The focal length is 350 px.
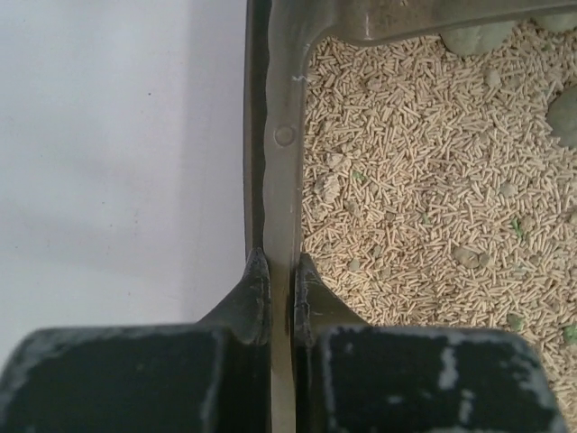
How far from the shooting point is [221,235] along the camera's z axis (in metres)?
0.219

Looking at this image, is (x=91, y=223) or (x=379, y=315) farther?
(x=91, y=223)

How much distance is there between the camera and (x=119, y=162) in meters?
0.223

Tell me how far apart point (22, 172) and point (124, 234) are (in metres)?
0.084

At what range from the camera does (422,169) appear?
19.6 centimetres

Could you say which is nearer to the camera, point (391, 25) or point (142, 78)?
point (391, 25)

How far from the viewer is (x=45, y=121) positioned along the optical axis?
0.746 ft

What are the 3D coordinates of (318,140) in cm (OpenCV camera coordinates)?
(1.4, -4.0, 18.5)

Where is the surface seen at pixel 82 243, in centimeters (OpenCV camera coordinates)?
(-14.2, 1.8, 23.7)

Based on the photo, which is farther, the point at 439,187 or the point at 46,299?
the point at 46,299

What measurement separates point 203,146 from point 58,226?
0.120 meters

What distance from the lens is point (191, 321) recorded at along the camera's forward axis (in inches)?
9.12

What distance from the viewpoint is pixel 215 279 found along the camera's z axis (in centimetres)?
22.4

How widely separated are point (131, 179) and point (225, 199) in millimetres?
65

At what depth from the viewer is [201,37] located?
20.3 cm

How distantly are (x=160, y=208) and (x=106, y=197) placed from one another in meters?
0.038

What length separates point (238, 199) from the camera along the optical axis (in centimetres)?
21.3
